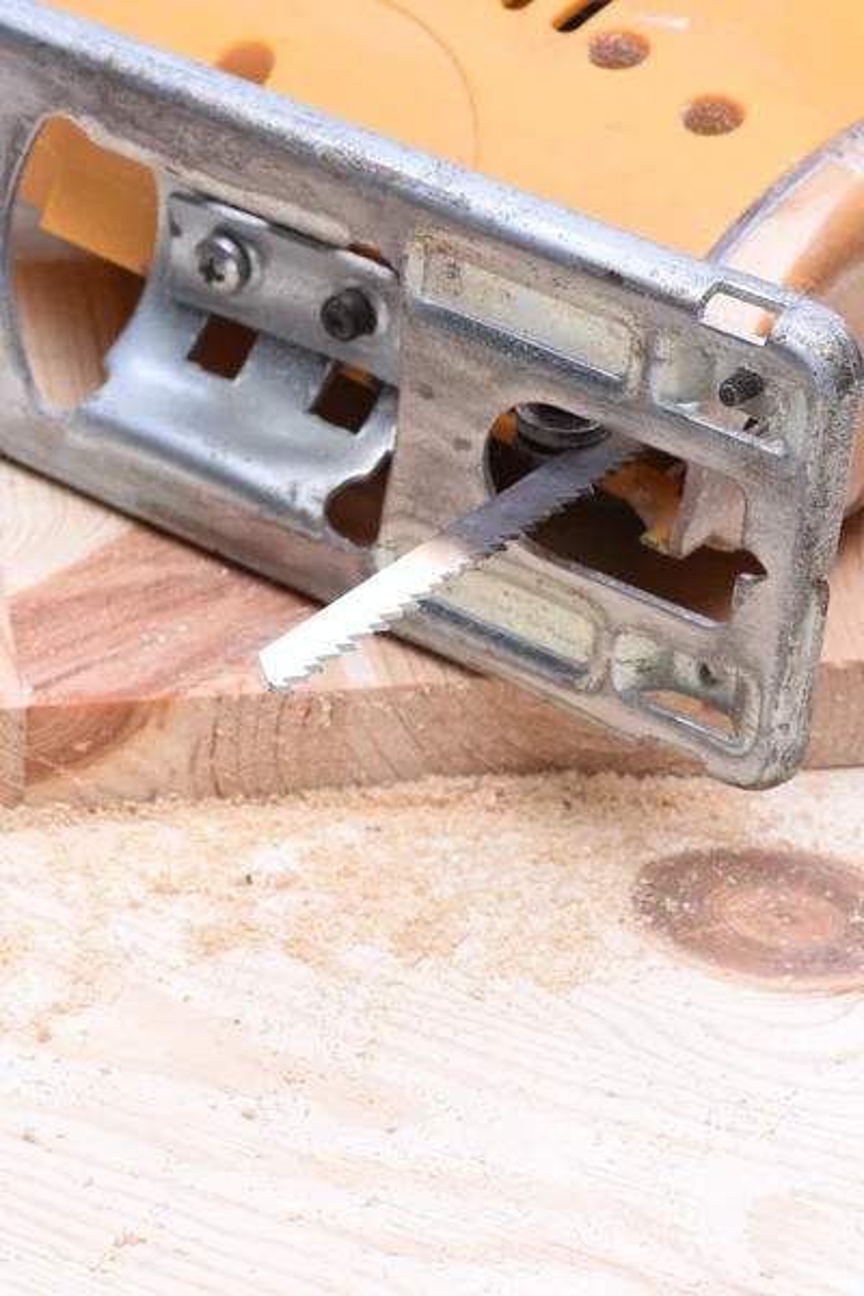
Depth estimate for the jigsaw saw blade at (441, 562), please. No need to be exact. Its depth is about 52 cm.
